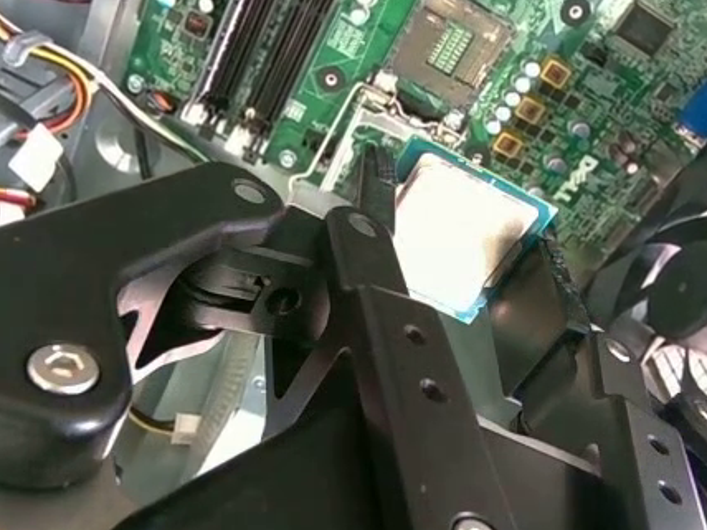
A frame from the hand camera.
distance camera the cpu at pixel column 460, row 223 15 centimetres
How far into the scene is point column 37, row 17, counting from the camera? 30 centimetres
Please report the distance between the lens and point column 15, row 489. 6 centimetres
